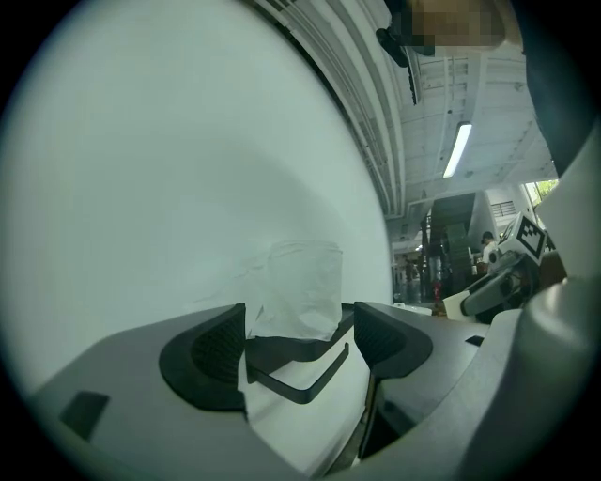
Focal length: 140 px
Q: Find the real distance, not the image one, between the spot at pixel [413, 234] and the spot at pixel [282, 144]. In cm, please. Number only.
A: 510.4
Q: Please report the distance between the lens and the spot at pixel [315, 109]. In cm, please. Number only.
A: 49.4
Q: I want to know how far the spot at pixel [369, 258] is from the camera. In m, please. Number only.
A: 0.801
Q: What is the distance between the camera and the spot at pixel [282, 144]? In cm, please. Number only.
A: 25.8
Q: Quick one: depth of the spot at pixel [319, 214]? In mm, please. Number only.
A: 341
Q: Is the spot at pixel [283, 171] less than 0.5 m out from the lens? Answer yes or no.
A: yes
